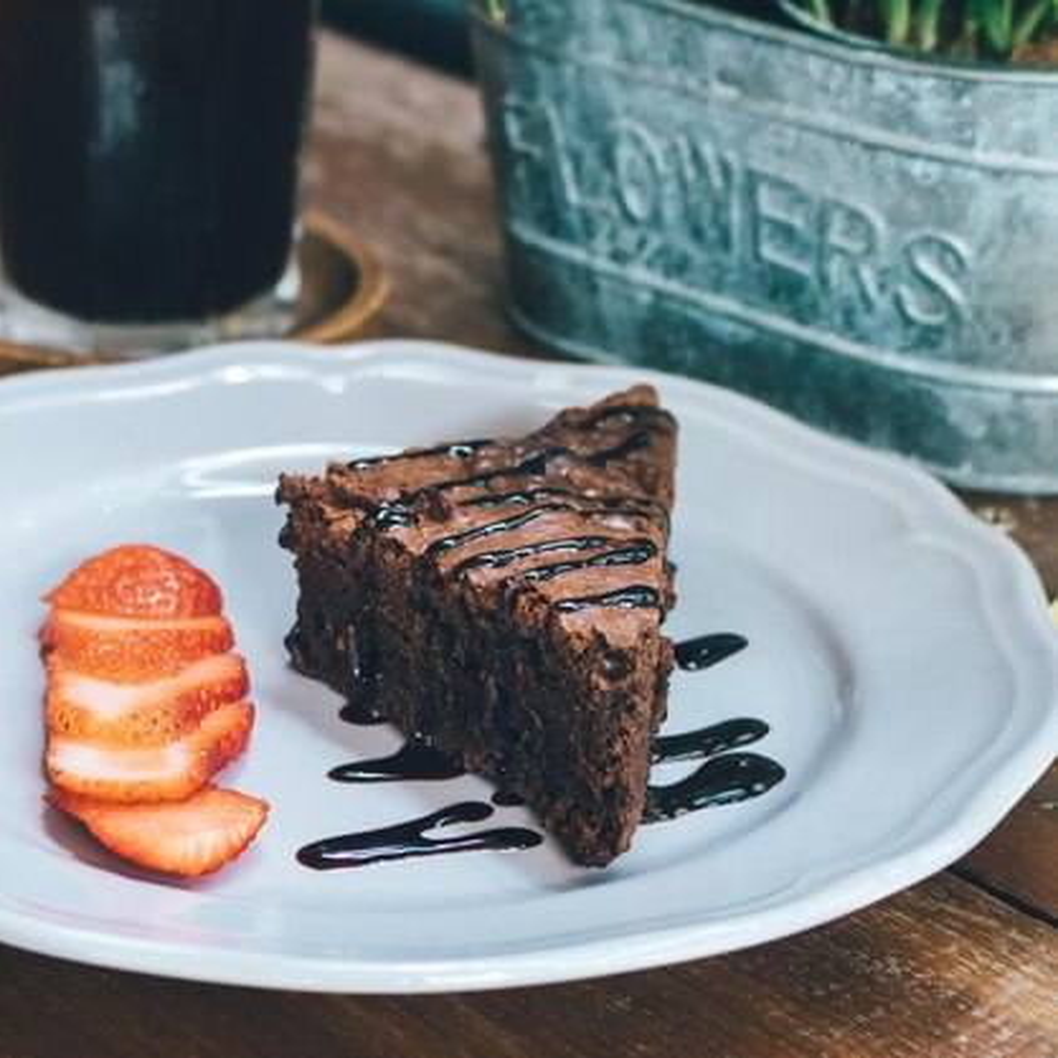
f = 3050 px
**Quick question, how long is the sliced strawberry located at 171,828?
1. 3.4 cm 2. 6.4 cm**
1.

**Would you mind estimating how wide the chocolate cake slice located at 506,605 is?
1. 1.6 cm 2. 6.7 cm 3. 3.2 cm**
2.

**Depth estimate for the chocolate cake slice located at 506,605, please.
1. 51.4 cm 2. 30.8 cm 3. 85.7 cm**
1.

